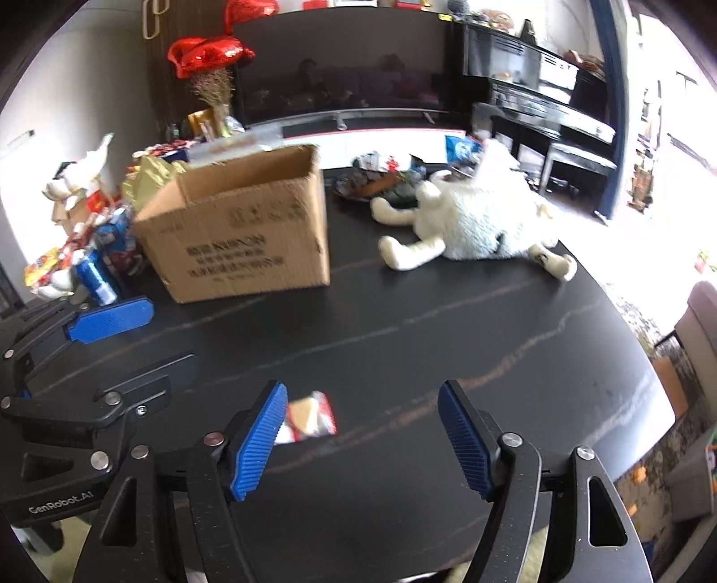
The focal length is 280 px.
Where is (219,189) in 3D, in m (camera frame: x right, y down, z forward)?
(-0.227, -0.190, 0.366)

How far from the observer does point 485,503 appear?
178mm

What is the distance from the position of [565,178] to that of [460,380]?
236.8cm

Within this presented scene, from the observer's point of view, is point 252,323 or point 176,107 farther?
point 176,107

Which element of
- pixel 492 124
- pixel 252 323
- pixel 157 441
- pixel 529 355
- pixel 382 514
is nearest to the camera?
pixel 382 514

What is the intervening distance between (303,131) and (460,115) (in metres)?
0.910

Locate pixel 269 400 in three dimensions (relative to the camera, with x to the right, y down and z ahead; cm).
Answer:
(-3.7, 3.7, 10.2)

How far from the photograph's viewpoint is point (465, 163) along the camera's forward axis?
47.5cm

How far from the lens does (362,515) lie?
0.595ft

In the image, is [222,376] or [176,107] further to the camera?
[176,107]

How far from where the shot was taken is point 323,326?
12.54 inches

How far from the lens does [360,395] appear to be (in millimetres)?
258

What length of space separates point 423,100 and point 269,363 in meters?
1.754

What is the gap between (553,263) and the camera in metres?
0.354

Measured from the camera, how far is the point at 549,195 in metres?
1.647

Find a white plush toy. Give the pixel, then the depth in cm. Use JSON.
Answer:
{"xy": [475, 220], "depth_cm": 34.0}

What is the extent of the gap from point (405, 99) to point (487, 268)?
59.85 inches

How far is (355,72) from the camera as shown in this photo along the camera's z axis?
114.5cm
